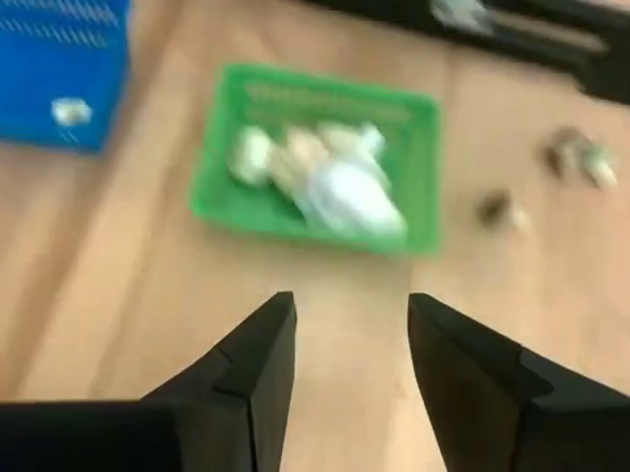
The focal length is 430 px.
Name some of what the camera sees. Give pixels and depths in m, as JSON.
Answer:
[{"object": "green basket", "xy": [315, 156], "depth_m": 0.269}]

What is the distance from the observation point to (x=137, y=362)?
272 millimetres

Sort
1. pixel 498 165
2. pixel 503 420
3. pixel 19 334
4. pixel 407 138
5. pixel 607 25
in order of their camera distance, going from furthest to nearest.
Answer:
pixel 607 25, pixel 498 165, pixel 407 138, pixel 19 334, pixel 503 420

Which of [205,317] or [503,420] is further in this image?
[205,317]

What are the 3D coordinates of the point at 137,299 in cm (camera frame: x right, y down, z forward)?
(-12.0, 4.3, 28.4)

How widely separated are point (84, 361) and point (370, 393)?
0.615 ft

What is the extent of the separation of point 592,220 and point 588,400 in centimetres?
34.3

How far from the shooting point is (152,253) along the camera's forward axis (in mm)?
294

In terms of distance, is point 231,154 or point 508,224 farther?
point 508,224

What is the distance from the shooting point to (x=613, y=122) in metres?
0.38

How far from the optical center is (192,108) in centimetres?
33.3

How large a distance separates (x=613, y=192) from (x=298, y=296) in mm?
280

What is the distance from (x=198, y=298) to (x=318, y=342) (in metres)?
0.09

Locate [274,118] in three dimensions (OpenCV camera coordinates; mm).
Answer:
(-30, -88, 319)

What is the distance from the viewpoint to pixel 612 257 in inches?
13.25

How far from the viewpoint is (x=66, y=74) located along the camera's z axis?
0.33 m

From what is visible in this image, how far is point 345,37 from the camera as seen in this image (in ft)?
1.22

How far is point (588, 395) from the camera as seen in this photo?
6.1 centimetres
